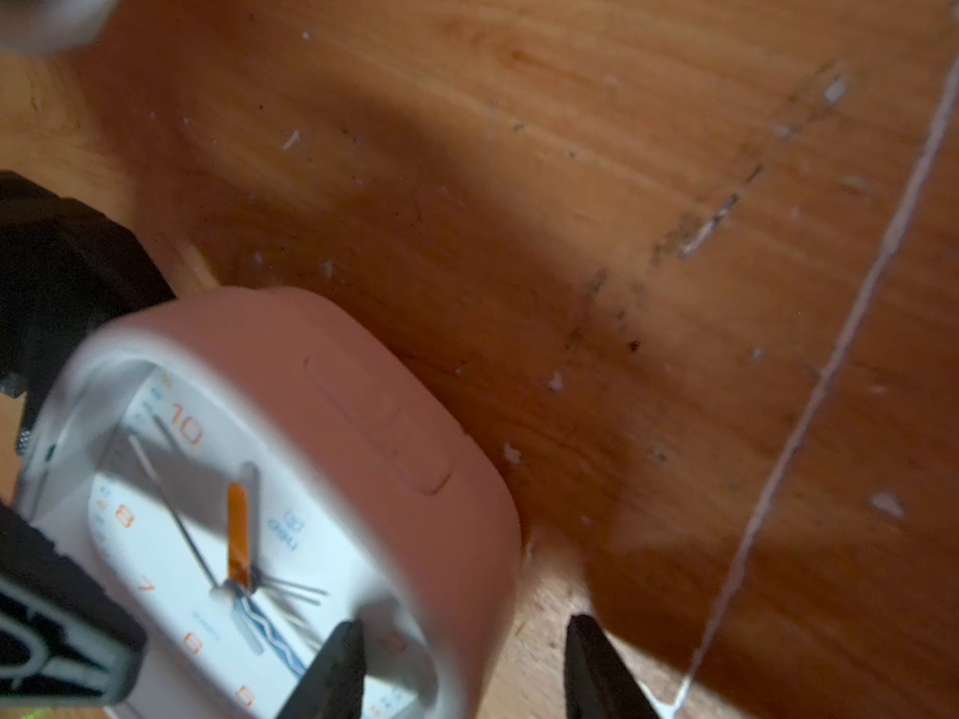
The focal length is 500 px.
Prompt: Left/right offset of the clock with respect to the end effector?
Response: 47 mm to the left, roughly.

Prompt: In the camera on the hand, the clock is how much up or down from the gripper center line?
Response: 20 mm up in the tool frame.

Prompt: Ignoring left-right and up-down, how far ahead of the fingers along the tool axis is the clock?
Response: Close to 22 mm.

